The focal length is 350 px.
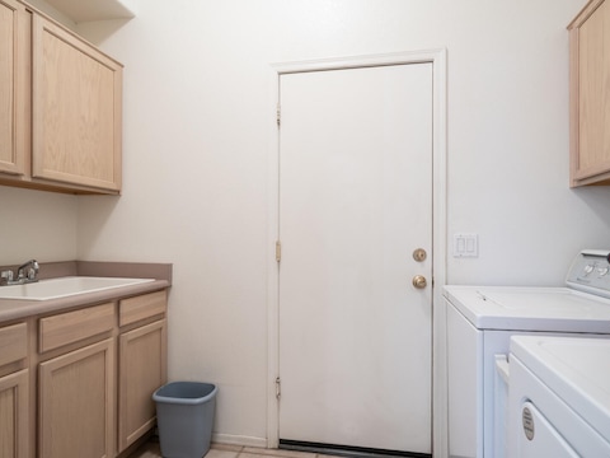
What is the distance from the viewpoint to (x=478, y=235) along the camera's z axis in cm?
177

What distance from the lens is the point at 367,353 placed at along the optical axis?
1.85 meters

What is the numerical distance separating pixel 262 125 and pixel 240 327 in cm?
114

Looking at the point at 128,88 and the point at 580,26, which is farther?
the point at 128,88

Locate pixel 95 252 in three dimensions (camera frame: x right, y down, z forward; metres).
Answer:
(-1.28, 0.14, 2.15)

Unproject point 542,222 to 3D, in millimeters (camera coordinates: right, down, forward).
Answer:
(1156, -34, 1720)

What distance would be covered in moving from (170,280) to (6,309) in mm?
897

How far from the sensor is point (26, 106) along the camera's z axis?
1549 mm

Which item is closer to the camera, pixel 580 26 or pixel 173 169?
pixel 580 26

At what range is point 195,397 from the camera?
197cm

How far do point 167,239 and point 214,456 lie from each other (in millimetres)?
1202

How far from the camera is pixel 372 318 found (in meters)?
1.85

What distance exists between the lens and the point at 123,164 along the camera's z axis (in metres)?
2.12

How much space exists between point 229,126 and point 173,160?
0.40 m

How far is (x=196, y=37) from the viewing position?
6.68 ft

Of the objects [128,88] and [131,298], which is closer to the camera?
[131,298]

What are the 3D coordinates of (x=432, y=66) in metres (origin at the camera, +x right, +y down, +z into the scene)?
(0.65, -0.83, 1.80)

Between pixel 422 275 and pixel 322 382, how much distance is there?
0.78 metres

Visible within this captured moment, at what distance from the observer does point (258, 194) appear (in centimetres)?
197

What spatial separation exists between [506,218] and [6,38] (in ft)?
7.82

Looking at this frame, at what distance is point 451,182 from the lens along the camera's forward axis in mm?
1791
